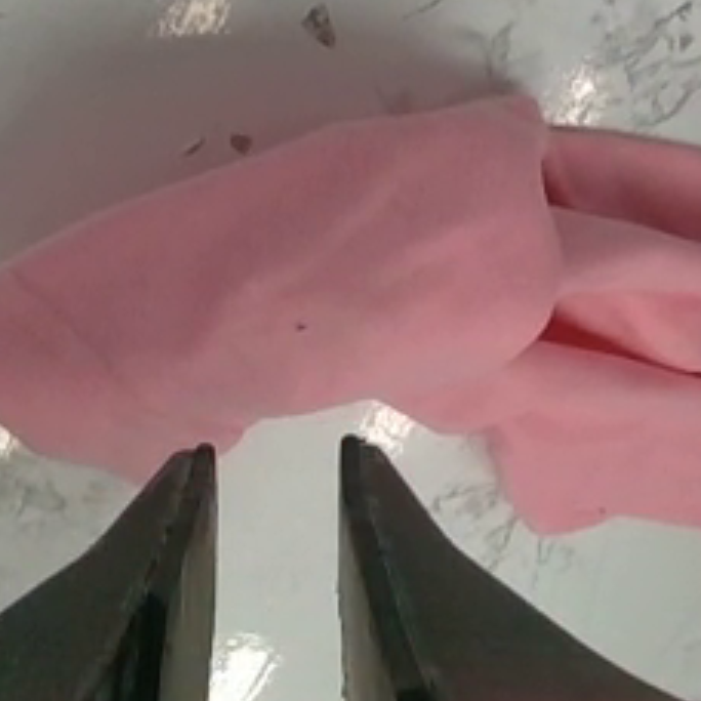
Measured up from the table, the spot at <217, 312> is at 6 cm.
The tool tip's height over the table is 15 cm.
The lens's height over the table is 27 cm.
